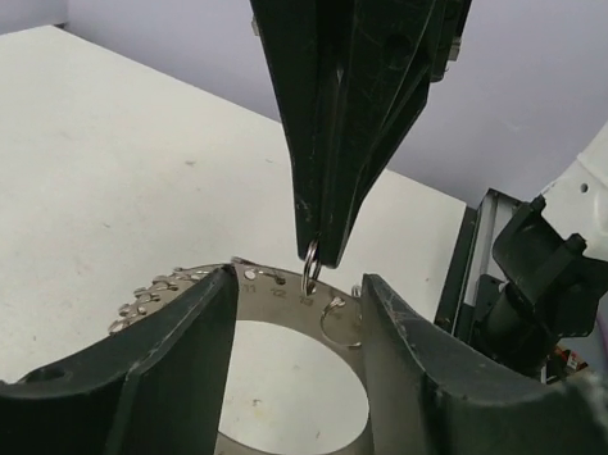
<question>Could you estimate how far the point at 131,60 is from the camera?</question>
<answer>approx. 0.766 m</answer>
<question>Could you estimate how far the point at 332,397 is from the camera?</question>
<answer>approx. 0.388 m</answer>
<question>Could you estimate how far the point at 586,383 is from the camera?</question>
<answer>approx. 0.034 m</answer>
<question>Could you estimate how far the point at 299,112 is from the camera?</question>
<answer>approx. 0.153 m</answer>
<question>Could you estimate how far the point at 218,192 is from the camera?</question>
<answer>approx. 0.559 m</answer>
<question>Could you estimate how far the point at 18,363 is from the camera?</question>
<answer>approx. 0.348 m</answer>
